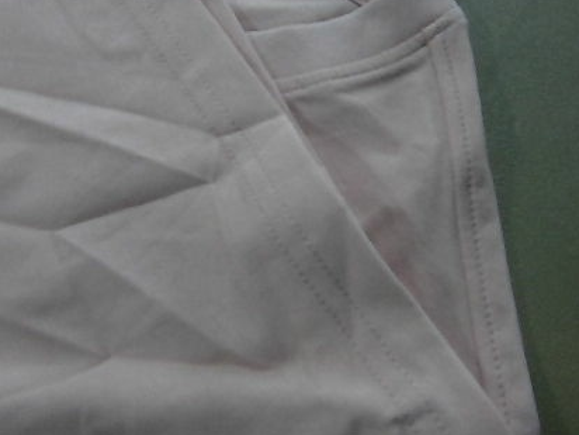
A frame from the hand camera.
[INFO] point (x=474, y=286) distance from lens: 7 inches
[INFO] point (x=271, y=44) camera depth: 8 inches
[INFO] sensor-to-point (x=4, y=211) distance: 7 inches
